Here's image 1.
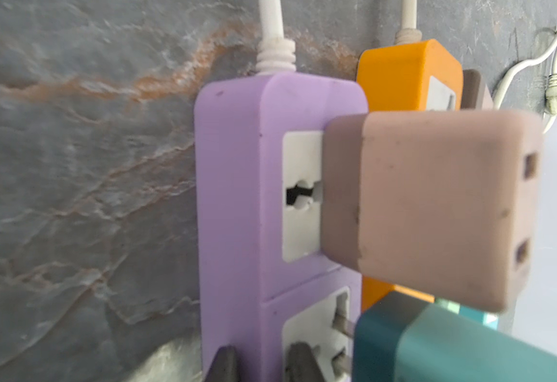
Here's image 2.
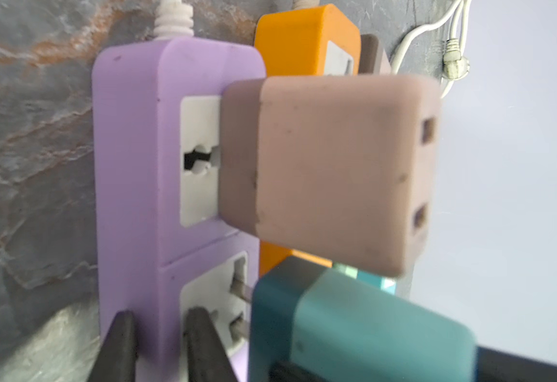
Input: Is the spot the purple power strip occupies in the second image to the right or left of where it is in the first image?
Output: left
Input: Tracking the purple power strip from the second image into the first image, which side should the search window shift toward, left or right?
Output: right
